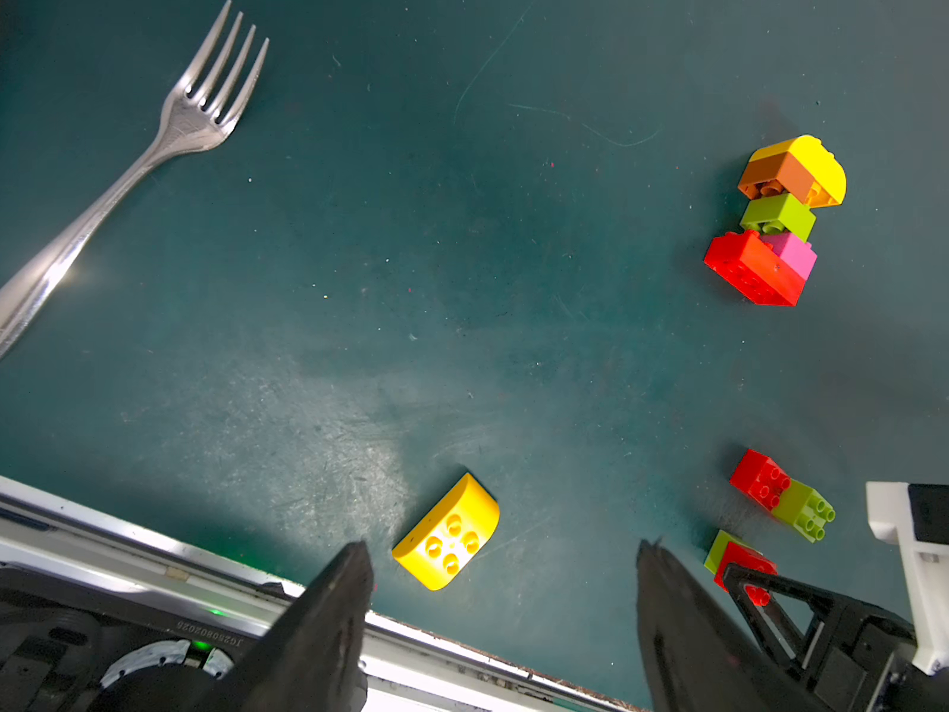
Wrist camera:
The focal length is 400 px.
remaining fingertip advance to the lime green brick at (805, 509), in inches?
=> Around 6.0 inches
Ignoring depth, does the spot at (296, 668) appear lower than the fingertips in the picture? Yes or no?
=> Yes
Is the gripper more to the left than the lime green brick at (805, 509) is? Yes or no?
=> Yes
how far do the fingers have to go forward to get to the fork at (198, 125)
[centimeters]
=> Around 14.8 centimeters
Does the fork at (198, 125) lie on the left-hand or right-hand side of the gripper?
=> Left
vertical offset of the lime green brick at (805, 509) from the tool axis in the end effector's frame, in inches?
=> Down by 5.9 inches
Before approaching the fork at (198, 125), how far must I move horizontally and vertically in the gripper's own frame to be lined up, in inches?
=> Left by 5.7 inches, up by 3.5 inches
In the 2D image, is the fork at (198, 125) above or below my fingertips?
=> Above
